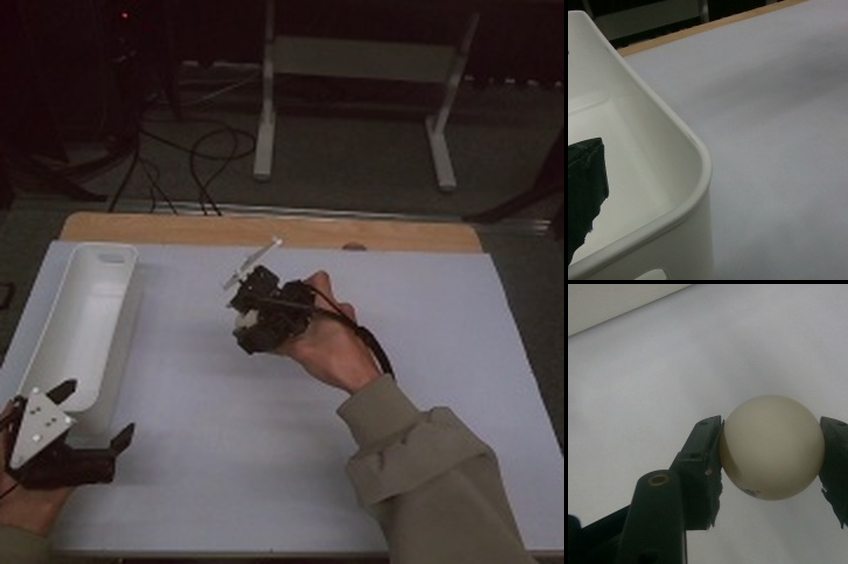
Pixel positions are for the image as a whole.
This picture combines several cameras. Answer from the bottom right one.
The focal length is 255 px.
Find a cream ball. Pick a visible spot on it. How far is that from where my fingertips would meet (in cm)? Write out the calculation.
Where the fingertips would meet: at (765, 438), depth ≈ 11.2 cm
Cream ball: at (770, 445), depth ≈ 8.7 cm
Ahead = object depth - fingertip depth = 8.7 - 11.2 = -2.5 cm
Right of the fingertips ≈ 0.0 cm
Down from the fingertips ≈ 0.1 cm
Straight-line distance = sqrt(ahead^2 + right^2 + down^2) = sqrt((-2.5)^2 + 0.0^2 + 0.1^2) = 2.5 cm
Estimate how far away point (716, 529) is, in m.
0.22
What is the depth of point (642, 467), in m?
0.22
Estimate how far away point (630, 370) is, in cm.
24.3
